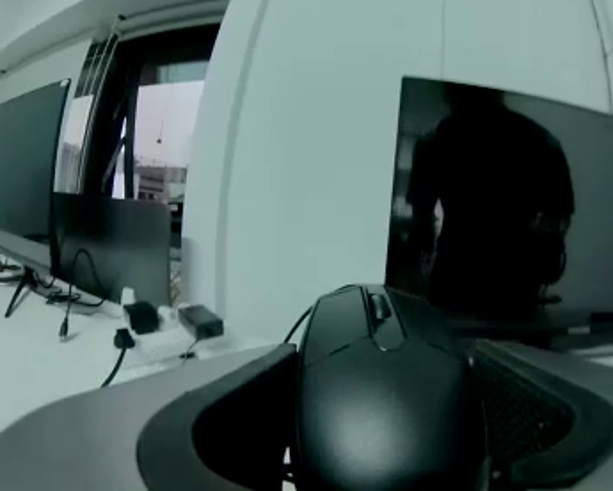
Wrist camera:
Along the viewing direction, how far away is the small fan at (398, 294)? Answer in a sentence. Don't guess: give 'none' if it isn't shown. none
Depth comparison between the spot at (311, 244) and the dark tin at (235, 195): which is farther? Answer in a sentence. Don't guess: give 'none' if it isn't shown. none
At which pixel can you see a dark monitor, and how far away, in cm? Don't guess: give 'none' if it isn't shown. (544, 209), 26.5 cm
Find the black computer mouse and give the pixel. Don't guess: give 'none' if it isn't shown. (388, 458)
